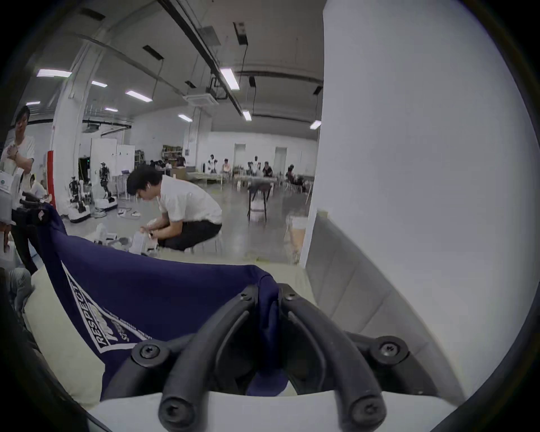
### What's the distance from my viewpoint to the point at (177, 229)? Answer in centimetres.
102.5 centimetres

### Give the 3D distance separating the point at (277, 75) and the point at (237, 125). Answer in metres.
4.458 metres

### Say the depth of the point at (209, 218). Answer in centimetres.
117.9 centimetres

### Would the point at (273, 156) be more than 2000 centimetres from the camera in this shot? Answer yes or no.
No

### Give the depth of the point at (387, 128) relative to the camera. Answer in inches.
15.3 inches

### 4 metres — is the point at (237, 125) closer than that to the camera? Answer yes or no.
No

